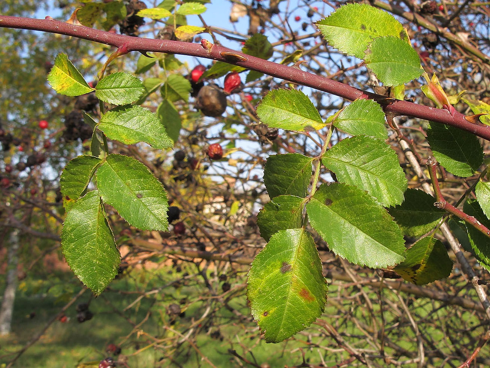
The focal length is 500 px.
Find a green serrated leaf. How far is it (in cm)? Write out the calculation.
Position in the image: (287, 285)
Opposite edges: (278, 341), (295, 230)
Size in pixels = sqrt((295 - 278)^2 + (341 - 230)^2) = 112 px
True size: about 3.4 cm
Depth = focal length * true size / size in pixels = 500 * 3.4 / 112 = 15.2 cm
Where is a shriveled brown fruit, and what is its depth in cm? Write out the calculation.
Position in the image: (211, 100)
Opposite edges: (204, 86), (218, 116)
Size in pixels = sqrt((218 - 204)^2 + (116 - 86)^2) = 33 px
True size: about 1.8 cm
Depth = focal length * true size / size in pixels = 500 * 1.8 / 33 = 27.3 cm
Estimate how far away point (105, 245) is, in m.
0.160
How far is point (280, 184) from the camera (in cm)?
16.4
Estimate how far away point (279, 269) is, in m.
0.152
